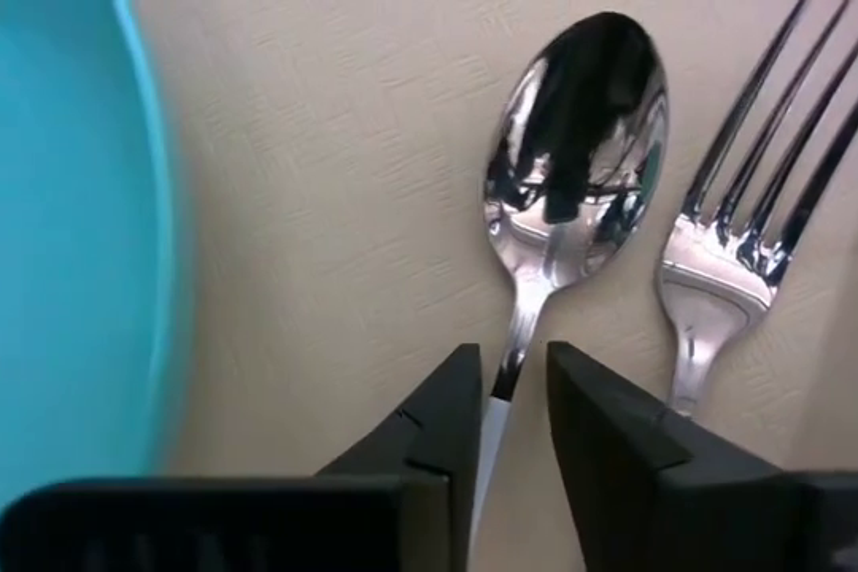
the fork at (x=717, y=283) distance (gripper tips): 0.04 meters
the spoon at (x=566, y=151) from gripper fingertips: 0.05 meters
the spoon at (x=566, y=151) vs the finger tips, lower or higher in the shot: higher
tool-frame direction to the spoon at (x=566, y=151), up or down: up
